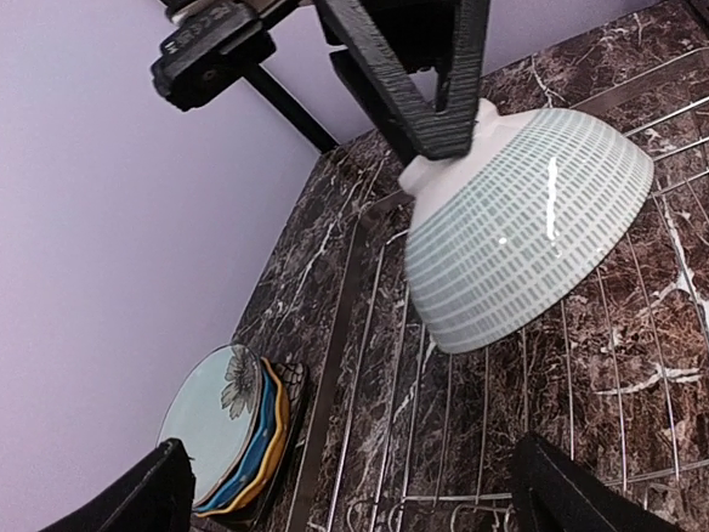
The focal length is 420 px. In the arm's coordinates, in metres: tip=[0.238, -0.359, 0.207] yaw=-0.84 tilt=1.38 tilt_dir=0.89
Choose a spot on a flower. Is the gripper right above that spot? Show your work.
Flower: at (238, 397)
Where the gripper would land: (563, 528)
Offset right in the image ≈ -0.268 m
Offset up in the image ≈ 0.183 m
Image right, in the arm's axes = (cos(yaw), sin(yaw)) = (cos(-0.84), sin(-0.84)) = (0.667, -0.745)
Image up, in the arm's axes = (-sin(yaw), cos(yaw)) = (0.745, 0.667)
Move = offset right × image right + offset up × image up = -0.268 × (0.667, -0.745) + 0.183 × (0.745, 0.667) = (-0.042, 0.322) m
Target = tip + move = (0.238, -0.359) + (-0.042, 0.322) = (0.196, -0.037) m
Length of the move = √((-0.042)² + 0.322²) = 0.325 m
Lined up (within 0.02 m)? 0.325 ≥ 0.02, so no
